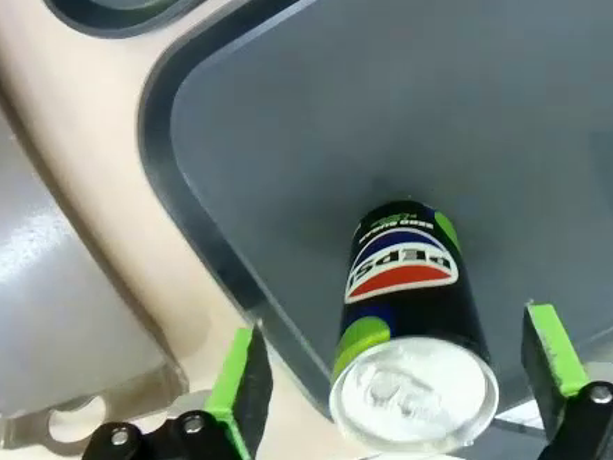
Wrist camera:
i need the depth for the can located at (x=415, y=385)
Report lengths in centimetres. Close to 14.2cm.
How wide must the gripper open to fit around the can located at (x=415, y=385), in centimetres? Roughly 4.5cm.
